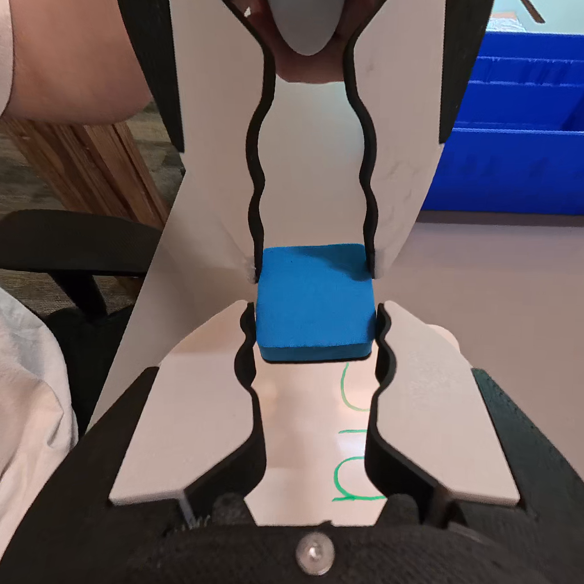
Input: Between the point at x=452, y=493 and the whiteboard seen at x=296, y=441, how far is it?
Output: Roughly 206 mm
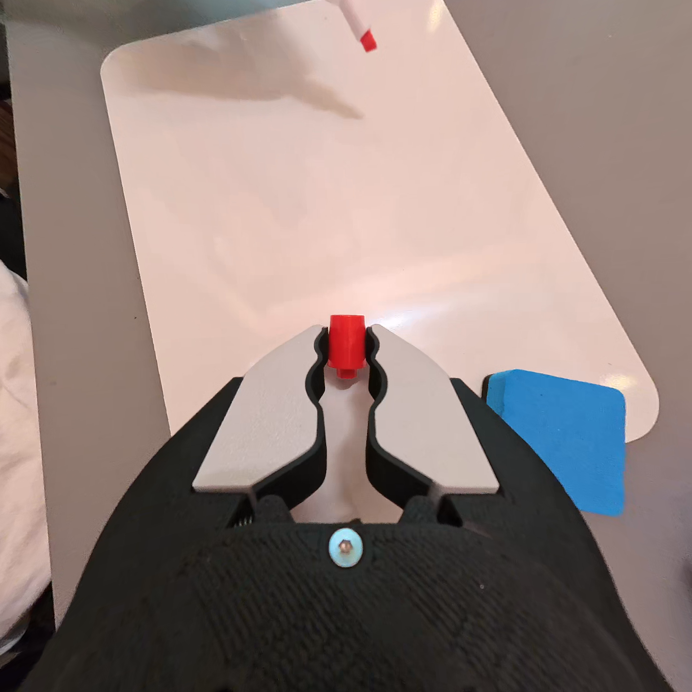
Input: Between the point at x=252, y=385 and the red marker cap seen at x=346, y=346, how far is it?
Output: Roughly 46 mm
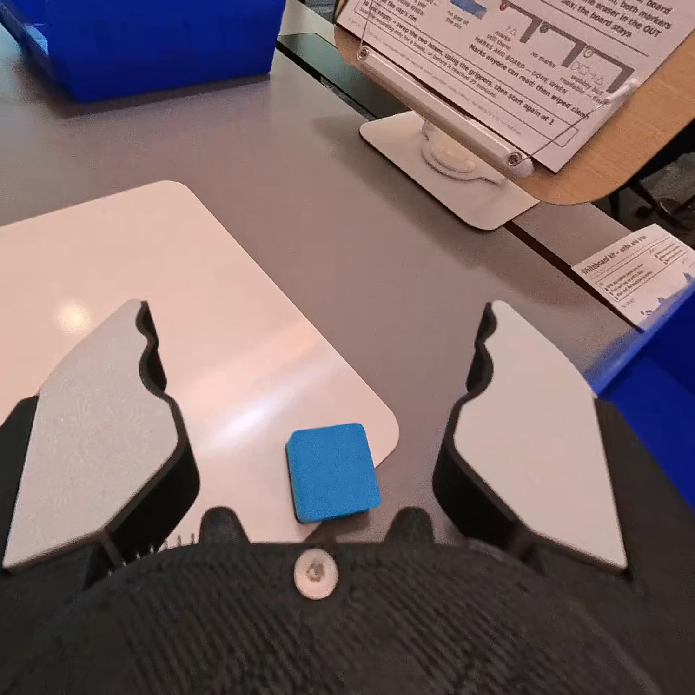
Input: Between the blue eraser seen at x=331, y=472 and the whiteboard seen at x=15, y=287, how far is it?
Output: Roughly 260 mm
